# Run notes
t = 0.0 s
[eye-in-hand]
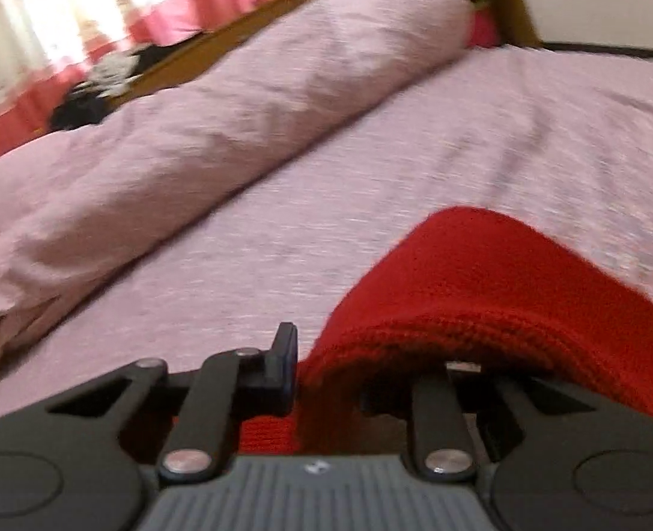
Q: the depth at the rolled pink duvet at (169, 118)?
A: 67 centimeters
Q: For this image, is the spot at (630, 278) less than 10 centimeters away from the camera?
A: No
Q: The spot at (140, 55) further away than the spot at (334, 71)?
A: Yes
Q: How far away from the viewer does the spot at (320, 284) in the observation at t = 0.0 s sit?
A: 39 centimeters
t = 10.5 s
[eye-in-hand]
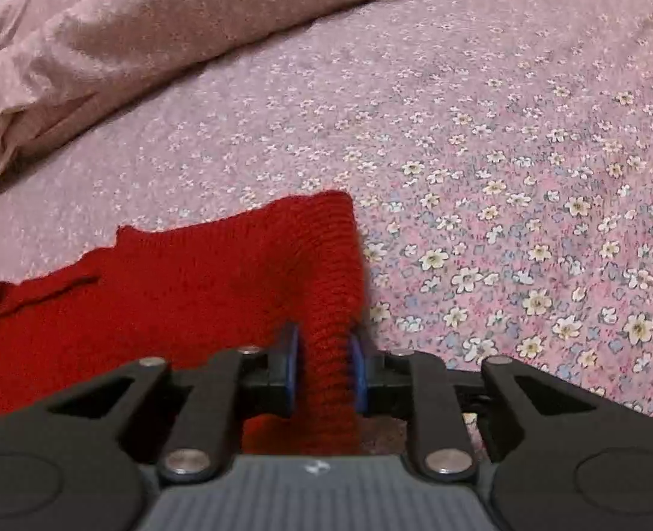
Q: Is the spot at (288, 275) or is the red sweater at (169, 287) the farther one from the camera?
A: The red sweater at (169, 287)
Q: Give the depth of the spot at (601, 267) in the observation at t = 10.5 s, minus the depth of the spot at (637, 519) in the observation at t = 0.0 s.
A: 11 centimeters
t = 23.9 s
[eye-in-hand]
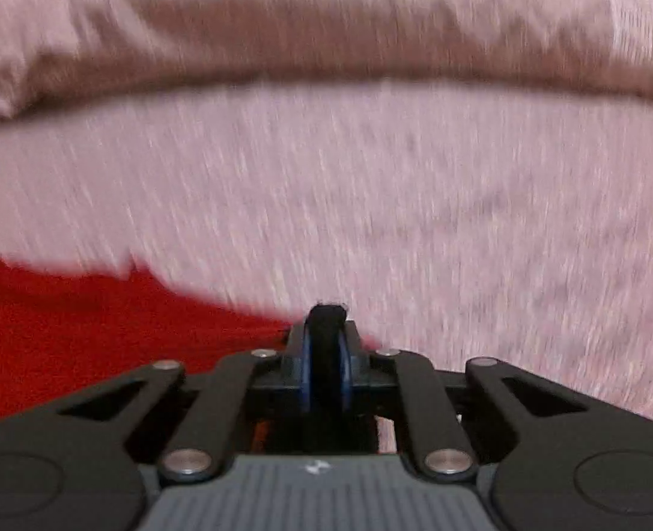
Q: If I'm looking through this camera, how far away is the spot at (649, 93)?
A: 47 centimeters
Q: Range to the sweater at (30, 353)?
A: 21 centimeters
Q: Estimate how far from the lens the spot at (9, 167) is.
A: 39 centimeters
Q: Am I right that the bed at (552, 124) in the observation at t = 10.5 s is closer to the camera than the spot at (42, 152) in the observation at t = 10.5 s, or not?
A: Yes
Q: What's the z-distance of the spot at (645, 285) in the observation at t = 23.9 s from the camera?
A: 24 centimeters
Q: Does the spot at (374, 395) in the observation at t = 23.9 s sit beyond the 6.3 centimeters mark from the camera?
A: Yes
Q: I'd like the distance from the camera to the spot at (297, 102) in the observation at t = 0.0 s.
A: 65 centimeters
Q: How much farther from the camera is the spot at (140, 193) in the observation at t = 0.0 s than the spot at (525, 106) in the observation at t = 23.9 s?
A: 17 centimeters
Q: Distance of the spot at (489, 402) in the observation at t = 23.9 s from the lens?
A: 8 centimeters
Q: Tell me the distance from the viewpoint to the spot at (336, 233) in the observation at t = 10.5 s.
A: 18 centimeters
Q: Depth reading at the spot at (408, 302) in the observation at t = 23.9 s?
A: 25 centimeters
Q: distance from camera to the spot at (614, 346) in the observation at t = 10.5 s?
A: 13 centimeters
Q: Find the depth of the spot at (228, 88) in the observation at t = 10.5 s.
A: 43 centimeters
